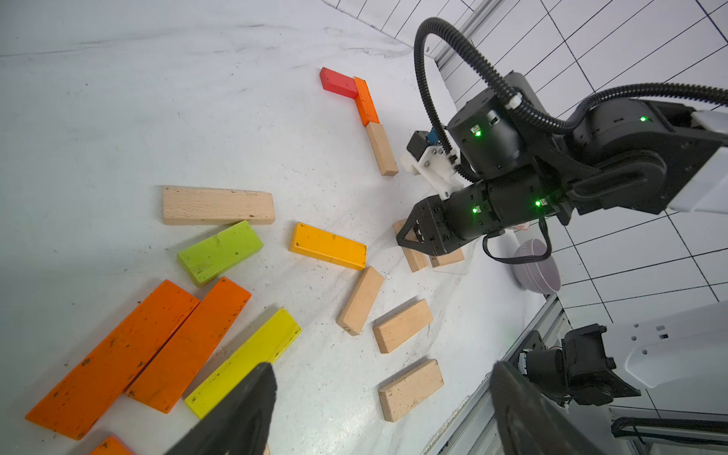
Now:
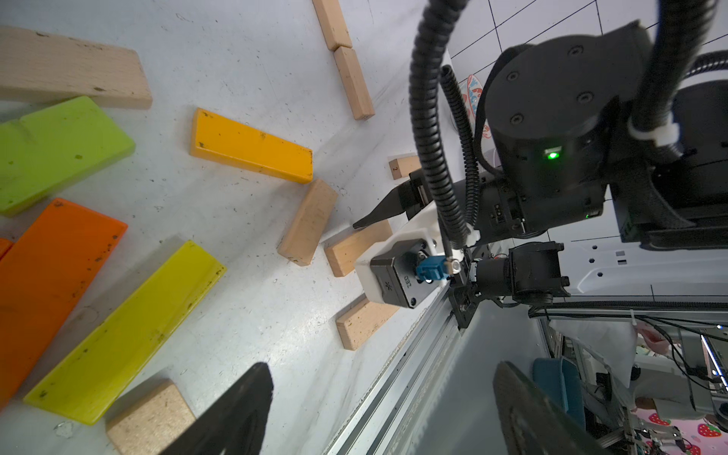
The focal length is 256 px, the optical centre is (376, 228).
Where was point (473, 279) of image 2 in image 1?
[524, 371]
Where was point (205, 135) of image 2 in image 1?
[300, 238]
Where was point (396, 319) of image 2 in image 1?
[436, 401]
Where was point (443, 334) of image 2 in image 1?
[490, 431]
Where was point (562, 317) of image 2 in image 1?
[661, 440]
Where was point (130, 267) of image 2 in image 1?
[247, 322]
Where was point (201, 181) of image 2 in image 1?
[292, 267]
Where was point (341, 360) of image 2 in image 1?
[382, 431]
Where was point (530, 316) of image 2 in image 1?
[615, 435]
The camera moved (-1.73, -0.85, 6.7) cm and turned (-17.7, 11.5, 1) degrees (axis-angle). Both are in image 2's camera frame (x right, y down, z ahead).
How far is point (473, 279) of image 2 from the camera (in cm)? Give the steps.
Same point in image 1: (524, 371)
Lens distortion: small, but non-square pixels can throw off triangulation
Depth ≈ 45.9 cm
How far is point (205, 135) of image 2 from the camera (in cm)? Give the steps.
Same point in image 1: (300, 238)
Lens distortion: small
With the camera's turn undone = (300, 238) rotated by (17.7, -11.5, -1) degrees = (235, 156)
Parallax in x = 235 - 205 = 30 px
Pixels from centre = 235 - 376 = -141 px
Depth = (focal length * move right - pixels from centre * move ahead) / parallax = (256 * (-1.73) - (-141) * 6.7) / 30 = (-442.88 - (-944.7)) / 30 = 501.82 / 30 = 16.7 cm
